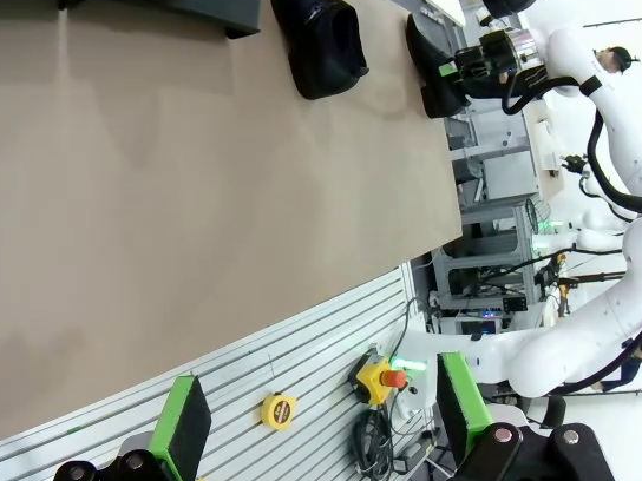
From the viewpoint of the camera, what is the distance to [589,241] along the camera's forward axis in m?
2.831

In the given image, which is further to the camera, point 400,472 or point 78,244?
point 400,472

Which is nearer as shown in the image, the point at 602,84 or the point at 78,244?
the point at 78,244

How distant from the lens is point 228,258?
0.482 m

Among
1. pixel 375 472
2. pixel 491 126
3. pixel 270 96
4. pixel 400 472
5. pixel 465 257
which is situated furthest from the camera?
pixel 491 126

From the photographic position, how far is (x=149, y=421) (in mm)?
517

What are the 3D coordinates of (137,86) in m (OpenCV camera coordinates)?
(-0.193, -0.164, 0.405)

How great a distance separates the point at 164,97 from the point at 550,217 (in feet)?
10.996

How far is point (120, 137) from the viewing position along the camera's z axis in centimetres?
38.8

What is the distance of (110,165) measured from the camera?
0.378 metres

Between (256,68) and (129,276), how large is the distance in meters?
0.326

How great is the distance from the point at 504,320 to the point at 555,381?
220.1cm

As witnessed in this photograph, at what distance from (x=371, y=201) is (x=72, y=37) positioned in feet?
1.735

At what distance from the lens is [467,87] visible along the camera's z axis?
952 millimetres

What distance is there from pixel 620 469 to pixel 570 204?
2.269 meters

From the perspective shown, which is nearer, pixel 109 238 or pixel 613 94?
pixel 109 238

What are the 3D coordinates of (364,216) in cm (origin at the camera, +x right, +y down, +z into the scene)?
(7.2, -4.0, 71.0)

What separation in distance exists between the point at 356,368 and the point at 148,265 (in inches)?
23.05

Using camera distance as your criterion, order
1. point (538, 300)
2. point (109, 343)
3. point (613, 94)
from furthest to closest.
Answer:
1. point (538, 300)
2. point (613, 94)
3. point (109, 343)

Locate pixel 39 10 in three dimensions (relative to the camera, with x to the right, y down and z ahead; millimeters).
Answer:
(-276, -231, 313)

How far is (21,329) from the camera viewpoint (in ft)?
0.967

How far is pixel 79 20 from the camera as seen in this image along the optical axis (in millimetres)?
350

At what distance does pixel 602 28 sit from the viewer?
319.0cm
